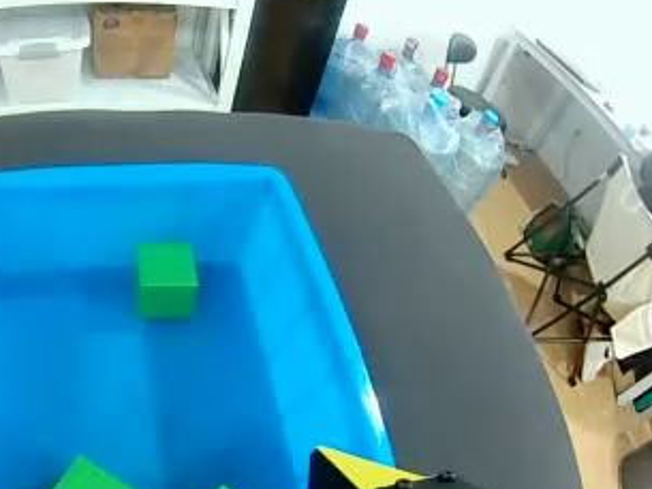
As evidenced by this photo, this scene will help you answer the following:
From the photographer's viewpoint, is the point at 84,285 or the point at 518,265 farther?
the point at 518,265

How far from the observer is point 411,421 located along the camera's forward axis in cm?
25.5

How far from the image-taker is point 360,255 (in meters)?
0.328

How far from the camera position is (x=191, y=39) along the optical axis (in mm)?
1597

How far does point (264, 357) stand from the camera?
0.237 m

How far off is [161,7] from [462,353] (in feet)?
4.485

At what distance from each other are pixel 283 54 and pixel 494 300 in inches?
51.39

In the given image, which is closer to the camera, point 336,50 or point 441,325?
point 441,325

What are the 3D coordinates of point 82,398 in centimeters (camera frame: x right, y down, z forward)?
(-11.3, 7.4, 18.3)

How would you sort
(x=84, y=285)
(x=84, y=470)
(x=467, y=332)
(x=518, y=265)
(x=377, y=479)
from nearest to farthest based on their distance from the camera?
1. (x=377, y=479)
2. (x=84, y=470)
3. (x=84, y=285)
4. (x=467, y=332)
5. (x=518, y=265)

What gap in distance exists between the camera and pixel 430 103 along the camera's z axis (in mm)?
1368

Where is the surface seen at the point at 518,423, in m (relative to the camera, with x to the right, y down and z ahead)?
(0.149, 0.118, 0.290)

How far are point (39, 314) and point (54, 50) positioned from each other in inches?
47.07

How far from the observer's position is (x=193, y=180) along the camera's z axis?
8.47 inches

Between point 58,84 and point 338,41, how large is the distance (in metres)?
0.994

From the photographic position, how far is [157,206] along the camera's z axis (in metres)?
0.217

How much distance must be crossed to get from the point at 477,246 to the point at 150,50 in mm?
1317

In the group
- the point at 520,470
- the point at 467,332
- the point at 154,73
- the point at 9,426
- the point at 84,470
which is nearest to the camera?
the point at 84,470

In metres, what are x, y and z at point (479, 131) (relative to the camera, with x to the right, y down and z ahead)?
(0.537, -0.374, 1.427)

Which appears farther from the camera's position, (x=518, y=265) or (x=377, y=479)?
(x=518, y=265)

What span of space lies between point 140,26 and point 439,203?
124.5 centimetres

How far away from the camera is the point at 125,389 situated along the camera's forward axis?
0.641 feet

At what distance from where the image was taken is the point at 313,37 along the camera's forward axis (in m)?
1.439
